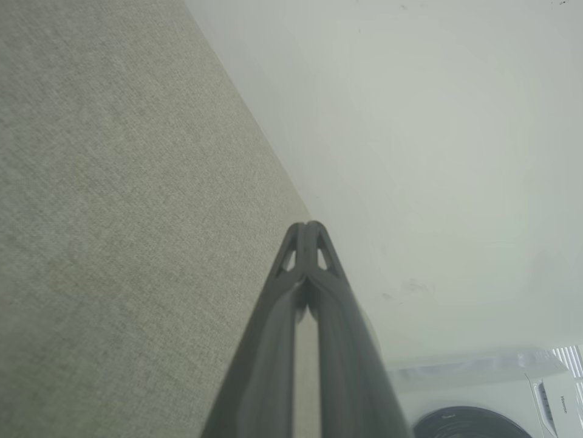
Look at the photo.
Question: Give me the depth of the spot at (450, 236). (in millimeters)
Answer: 716 mm.

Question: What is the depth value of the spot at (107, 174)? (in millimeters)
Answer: 174 mm.

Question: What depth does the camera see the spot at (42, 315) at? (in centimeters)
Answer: 13.3 cm.

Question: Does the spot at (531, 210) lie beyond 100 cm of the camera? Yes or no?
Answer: No.

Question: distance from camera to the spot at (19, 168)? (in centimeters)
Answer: 13.8 cm.

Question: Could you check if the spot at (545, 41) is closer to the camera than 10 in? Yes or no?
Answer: No.

